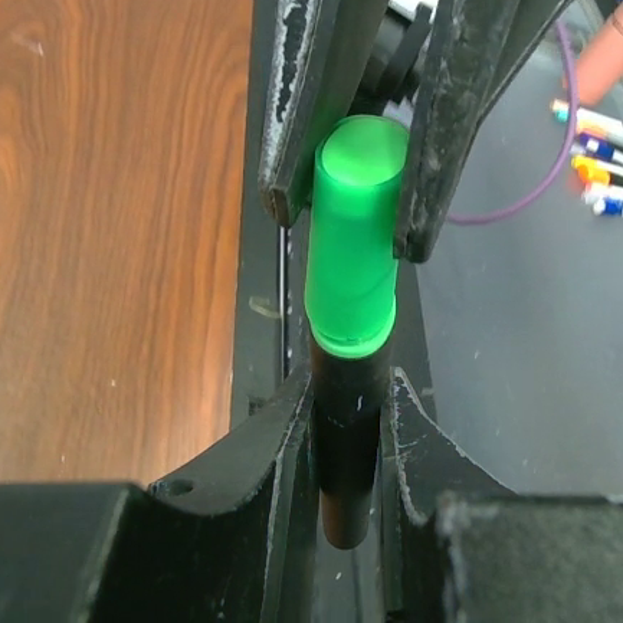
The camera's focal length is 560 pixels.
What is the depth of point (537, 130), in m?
0.695
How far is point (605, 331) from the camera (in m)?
0.548
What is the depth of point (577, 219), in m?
0.632
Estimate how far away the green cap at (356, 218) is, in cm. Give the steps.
Physical size: about 4.1 cm
Opposite edges: (346, 357), (364, 116)
Size in the image = sqrt((364 - 346)^2 + (357 - 116)^2) = 242 px
Distance from the camera = focal length * physical size / size in the image = 560 * 4.1 / 242 = 9.5 cm
